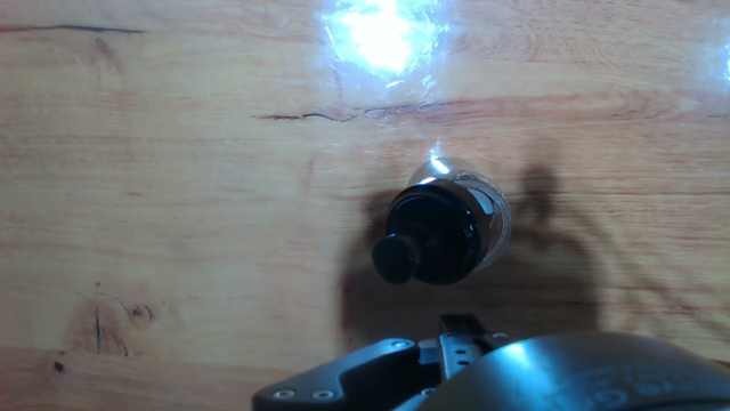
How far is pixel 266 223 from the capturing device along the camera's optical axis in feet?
1.404

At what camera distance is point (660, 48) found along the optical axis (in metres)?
0.393

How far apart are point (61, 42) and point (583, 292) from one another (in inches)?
18.36

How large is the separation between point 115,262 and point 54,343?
9.8cm

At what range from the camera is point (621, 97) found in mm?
401

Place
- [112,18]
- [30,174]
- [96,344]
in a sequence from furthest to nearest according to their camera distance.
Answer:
[96,344], [30,174], [112,18]

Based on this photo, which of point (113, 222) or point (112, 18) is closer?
point (112, 18)

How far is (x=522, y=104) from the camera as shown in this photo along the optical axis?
0.404 m

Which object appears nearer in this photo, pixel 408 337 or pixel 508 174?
pixel 508 174

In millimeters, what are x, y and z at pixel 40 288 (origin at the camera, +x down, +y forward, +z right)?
(69, 445, -285)

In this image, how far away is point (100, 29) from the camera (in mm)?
401

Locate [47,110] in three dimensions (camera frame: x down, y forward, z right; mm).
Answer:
(-78, 415, -260)

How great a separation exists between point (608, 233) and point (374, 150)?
0.203 meters

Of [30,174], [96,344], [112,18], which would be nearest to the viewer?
[112,18]

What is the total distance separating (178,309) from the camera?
44.5 centimetres

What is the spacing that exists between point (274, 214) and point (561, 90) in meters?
0.249

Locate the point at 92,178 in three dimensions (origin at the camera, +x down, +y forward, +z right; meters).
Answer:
(-0.024, 0.424, -0.229)

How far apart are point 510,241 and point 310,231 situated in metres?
0.166

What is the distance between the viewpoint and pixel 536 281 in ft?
1.422

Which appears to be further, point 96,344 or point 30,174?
point 96,344

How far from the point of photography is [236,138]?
1.360 feet

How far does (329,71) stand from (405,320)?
216mm

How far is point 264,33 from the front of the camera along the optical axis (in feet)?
1.307
